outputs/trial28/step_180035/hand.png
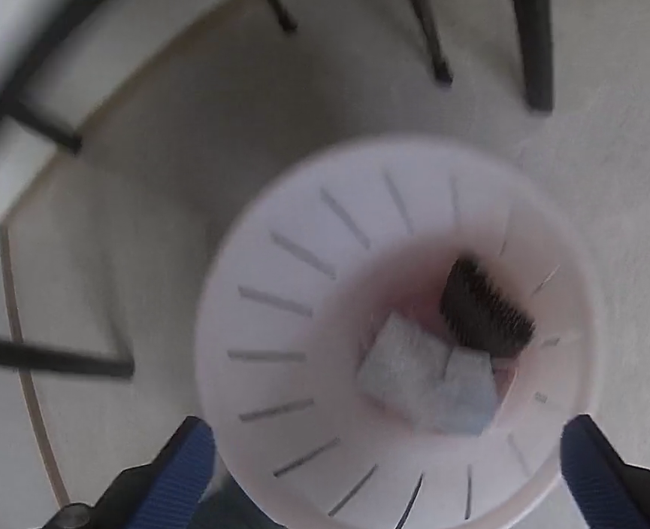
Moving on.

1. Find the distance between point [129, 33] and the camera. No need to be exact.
1055 mm
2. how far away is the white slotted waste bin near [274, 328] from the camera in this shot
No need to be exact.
350 mm
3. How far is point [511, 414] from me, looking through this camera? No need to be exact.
374 mm
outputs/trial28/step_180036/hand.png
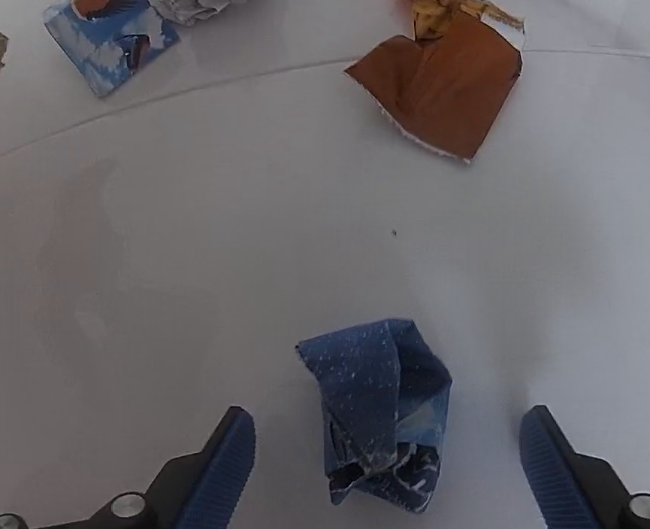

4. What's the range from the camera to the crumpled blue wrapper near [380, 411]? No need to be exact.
89 mm
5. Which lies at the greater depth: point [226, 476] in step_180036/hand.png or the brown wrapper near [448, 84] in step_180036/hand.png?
the brown wrapper near [448, 84] in step_180036/hand.png
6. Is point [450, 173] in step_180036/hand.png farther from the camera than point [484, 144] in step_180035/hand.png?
no
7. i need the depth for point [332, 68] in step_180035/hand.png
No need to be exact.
954 mm
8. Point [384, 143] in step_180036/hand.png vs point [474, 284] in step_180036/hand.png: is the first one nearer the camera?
no
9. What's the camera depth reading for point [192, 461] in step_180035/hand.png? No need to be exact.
98 mm
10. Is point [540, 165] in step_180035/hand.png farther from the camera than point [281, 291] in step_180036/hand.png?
yes
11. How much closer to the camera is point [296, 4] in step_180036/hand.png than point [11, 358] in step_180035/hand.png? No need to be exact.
449 mm
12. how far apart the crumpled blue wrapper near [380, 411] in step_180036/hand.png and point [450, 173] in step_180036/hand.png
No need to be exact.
87 mm
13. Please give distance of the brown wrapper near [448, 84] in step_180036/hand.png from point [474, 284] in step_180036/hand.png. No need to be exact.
69 mm
